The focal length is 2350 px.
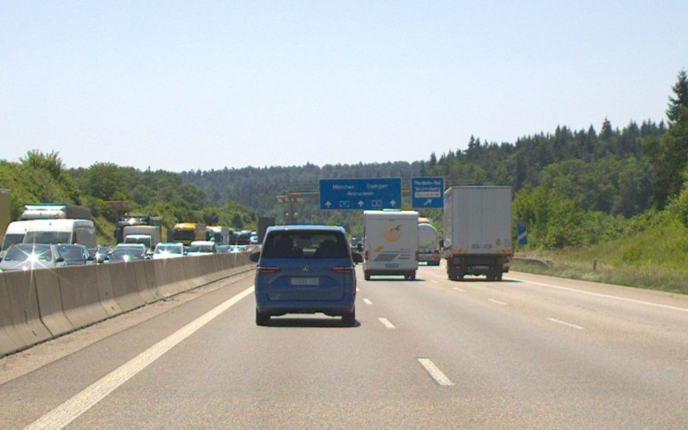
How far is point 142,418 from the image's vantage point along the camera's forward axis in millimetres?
19740

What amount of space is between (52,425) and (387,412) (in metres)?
3.21

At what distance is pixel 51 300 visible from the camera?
120ft

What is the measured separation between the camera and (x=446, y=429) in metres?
18.8

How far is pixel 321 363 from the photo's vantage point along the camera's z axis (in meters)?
28.3

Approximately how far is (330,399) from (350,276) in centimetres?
1996

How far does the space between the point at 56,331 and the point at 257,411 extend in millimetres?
15208

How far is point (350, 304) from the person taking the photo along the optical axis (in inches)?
1651

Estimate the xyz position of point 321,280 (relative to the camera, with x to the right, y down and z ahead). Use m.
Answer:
(-0.40, 1.17, 41.92)

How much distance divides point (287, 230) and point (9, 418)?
884 inches

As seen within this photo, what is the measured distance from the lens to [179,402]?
21.7m

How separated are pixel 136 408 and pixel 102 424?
1.79 meters

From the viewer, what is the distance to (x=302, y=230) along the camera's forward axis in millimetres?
42033

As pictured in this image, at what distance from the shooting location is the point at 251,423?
62.6ft

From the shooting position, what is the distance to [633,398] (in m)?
22.3

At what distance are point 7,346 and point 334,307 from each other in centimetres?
1339

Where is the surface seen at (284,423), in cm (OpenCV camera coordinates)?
(-49, 169, 1915)

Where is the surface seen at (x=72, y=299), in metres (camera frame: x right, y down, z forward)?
(-4.53, 1.40, 39.02)
